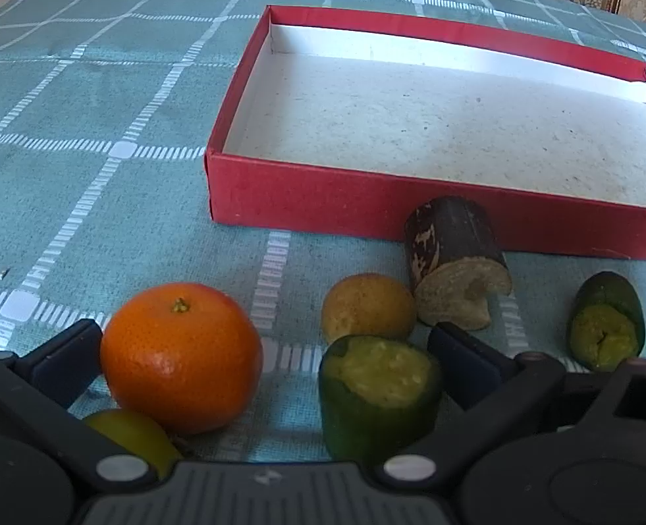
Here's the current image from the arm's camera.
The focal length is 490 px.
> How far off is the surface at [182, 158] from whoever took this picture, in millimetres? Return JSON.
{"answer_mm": 227}
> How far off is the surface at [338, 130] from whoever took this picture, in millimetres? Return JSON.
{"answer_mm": 247}
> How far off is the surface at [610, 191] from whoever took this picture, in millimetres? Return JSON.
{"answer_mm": 237}
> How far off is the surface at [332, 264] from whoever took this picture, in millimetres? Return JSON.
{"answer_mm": 187}
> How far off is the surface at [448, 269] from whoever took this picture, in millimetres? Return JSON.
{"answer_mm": 151}
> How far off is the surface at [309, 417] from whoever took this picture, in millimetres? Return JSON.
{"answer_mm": 142}
